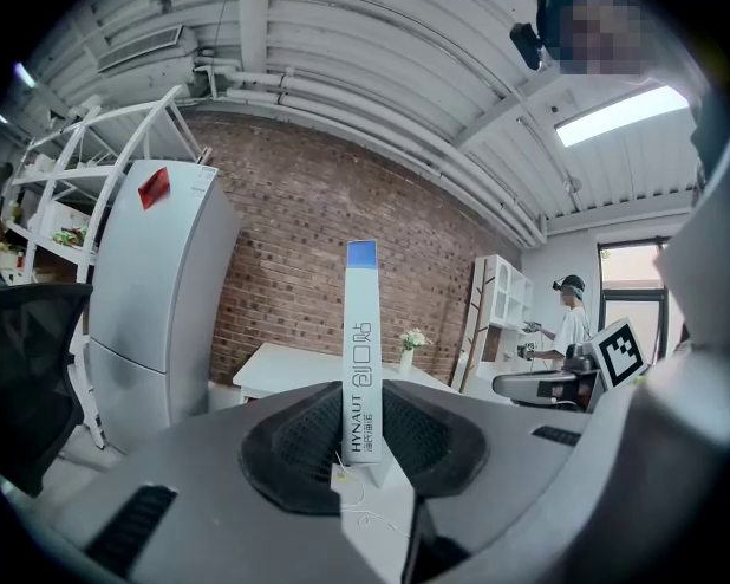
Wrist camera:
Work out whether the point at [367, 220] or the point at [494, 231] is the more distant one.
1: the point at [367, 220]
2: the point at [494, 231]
2
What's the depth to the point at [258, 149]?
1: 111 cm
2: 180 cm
1
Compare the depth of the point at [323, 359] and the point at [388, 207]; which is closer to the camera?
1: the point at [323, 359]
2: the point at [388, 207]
1
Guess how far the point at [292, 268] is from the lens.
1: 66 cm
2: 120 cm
2
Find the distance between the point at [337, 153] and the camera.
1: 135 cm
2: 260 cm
1
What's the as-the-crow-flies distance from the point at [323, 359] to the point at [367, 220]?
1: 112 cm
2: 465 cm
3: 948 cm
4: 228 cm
1
